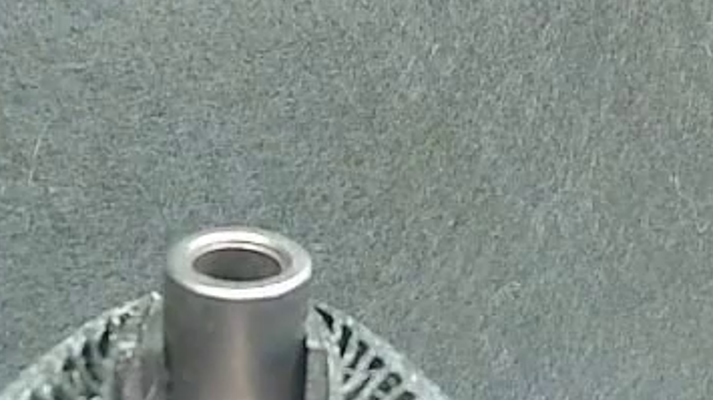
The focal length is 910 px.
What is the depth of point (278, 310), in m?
0.12
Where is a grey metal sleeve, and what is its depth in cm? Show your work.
Location: (238, 378)
Opposite edges: (166, 375), (305, 383)
Size in the image = sqrt((305 - 166)**2 + (383 - 375)**2) = 139 px
Actual size ~ 1.9 cm
Distance from the camera = focal length * actual size / size in the image = 910 * 1.9 / 139 = 12.4 cm
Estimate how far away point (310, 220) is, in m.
0.23
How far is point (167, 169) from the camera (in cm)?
20.9
